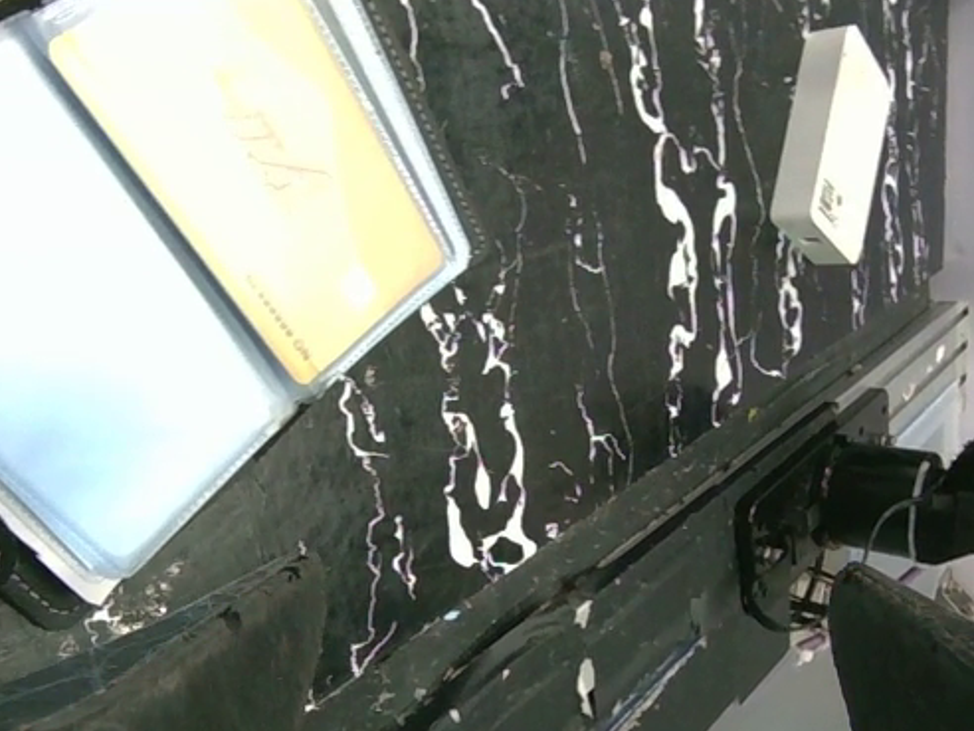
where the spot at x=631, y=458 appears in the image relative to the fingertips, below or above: above
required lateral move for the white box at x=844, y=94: right
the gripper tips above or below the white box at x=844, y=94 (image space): below
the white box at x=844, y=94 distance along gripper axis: 336 millimetres
